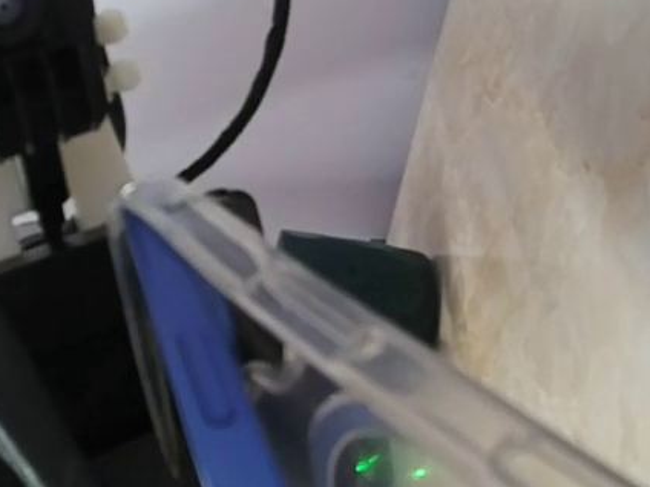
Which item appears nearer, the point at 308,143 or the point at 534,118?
the point at 534,118

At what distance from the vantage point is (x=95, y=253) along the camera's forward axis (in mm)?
169

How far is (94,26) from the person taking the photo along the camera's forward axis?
0.156 m

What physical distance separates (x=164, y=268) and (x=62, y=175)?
56 mm

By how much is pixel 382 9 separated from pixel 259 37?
0.288 ft

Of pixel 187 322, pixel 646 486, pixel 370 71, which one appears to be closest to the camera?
pixel 187 322

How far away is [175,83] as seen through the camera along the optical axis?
1.848ft

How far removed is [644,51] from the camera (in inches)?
8.40

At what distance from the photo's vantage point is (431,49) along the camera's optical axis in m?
0.539

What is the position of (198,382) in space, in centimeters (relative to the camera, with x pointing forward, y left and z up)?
(12.1, 2.0, -2.2)

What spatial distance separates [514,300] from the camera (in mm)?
298

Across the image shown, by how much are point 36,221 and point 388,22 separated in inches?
15.34

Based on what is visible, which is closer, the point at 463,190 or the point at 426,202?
the point at 463,190

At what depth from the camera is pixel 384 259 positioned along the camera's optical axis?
1.357 feet

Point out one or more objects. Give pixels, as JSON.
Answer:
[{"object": "case wall", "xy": [506, 455]}]

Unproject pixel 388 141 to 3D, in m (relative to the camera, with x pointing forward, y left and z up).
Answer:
(0.587, -0.048, 0.077)

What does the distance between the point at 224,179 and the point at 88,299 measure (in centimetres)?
44.8

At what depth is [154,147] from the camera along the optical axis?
597 millimetres
